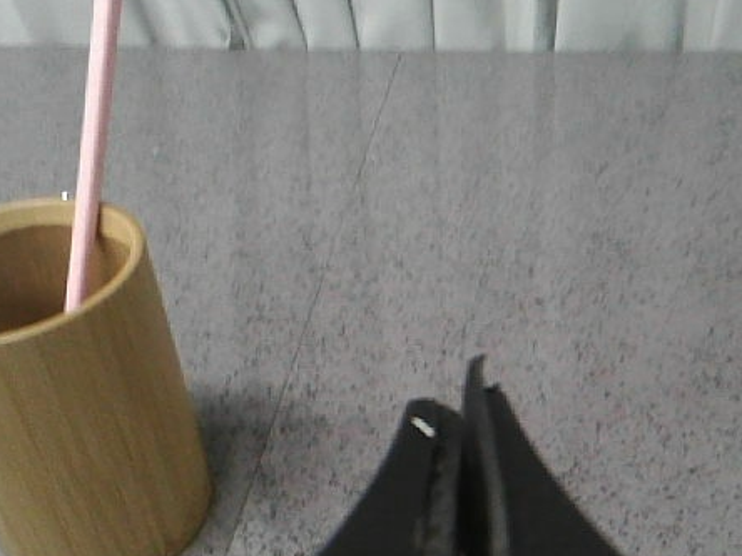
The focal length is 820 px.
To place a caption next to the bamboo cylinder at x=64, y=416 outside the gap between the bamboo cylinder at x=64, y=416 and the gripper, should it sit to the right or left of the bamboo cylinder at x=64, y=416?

left

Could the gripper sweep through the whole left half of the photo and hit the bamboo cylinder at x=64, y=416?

yes

